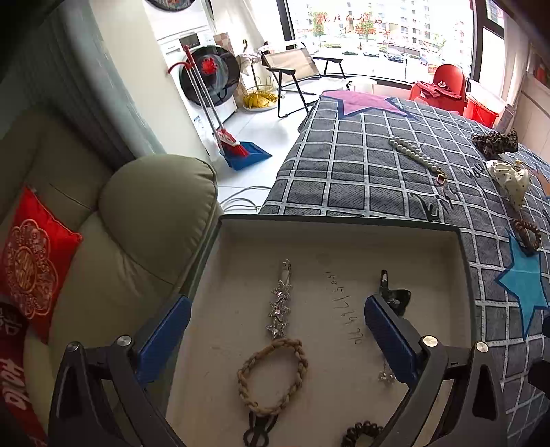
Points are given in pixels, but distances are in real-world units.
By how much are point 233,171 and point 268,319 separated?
1.144 metres

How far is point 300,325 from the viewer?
5.79 inches

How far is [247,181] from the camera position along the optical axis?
43.63 inches

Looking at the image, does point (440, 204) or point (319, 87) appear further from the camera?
point (319, 87)

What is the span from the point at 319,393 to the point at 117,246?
0.445 meters

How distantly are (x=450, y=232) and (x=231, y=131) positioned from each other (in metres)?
1.624

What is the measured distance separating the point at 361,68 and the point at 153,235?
2132 mm

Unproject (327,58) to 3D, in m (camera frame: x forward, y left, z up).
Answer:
(1.099, -0.360, 1.261)

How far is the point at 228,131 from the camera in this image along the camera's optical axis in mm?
1477

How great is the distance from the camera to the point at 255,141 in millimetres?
1318

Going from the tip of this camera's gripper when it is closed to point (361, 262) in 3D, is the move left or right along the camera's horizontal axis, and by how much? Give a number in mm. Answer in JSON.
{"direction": "right", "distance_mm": 69}

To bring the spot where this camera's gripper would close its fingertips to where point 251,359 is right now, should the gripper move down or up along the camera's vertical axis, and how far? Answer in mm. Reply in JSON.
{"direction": "down", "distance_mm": 55}

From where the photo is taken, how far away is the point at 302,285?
6.44 inches

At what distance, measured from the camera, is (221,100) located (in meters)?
1.364

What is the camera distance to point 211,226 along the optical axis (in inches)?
16.04

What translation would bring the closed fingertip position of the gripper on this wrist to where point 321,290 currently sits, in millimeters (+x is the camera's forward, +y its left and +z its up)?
(28, -34, -8)

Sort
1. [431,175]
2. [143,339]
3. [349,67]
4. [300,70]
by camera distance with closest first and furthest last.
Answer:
[143,339] < [431,175] < [300,70] < [349,67]

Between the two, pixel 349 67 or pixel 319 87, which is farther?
pixel 349 67

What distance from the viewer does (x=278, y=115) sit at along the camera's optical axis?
141.2cm

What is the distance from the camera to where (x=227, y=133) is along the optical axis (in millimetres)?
1038

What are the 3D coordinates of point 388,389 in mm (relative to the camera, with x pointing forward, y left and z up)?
(106, -79, -109)

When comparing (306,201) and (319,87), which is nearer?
(306,201)

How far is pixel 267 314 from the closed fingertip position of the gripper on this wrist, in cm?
3.7

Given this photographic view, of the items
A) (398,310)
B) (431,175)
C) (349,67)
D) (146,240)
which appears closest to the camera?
(398,310)

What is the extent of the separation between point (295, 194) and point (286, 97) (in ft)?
5.523

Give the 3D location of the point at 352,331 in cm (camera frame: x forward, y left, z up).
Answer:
(13.7, -5.4, -7.0)

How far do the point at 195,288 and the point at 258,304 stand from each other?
51 millimetres
